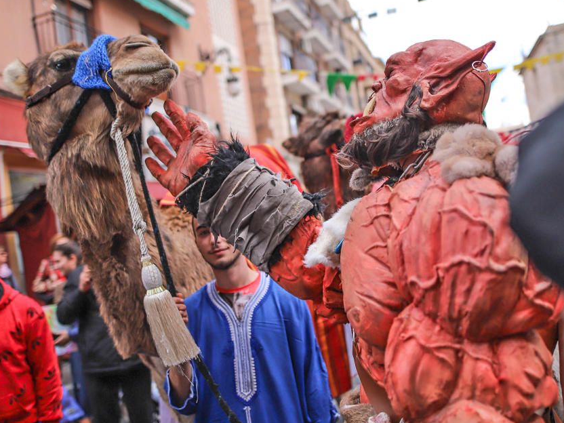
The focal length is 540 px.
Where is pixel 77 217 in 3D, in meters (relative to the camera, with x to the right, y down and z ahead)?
(-0.90, 0.03, 2.38)

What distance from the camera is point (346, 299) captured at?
1.33 metres

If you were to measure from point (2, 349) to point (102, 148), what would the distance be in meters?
1.52

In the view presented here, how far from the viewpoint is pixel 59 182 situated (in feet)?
7.93

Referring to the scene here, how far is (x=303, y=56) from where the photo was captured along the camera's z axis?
2480cm

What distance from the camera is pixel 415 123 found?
148 centimetres

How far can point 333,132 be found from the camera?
481cm

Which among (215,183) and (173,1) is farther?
(173,1)

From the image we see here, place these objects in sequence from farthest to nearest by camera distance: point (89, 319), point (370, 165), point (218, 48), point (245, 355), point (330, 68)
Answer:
point (330, 68)
point (218, 48)
point (89, 319)
point (245, 355)
point (370, 165)

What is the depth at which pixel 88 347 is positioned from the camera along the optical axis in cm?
423

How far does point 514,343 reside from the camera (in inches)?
44.8

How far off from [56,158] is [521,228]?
2148mm

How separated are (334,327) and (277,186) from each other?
96.7 inches

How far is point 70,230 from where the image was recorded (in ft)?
8.05

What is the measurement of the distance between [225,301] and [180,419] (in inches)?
25.3

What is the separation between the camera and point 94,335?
432 centimetres

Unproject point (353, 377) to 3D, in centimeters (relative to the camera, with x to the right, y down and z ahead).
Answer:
(55, 127, 417)

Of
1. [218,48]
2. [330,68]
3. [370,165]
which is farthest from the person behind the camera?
[330,68]

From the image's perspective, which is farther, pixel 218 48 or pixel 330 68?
pixel 330 68

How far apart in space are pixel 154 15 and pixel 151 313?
1275cm

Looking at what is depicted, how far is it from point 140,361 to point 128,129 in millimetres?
2222

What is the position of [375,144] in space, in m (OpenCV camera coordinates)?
(0.26, -0.18, 1.50)

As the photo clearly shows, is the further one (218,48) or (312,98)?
(312,98)
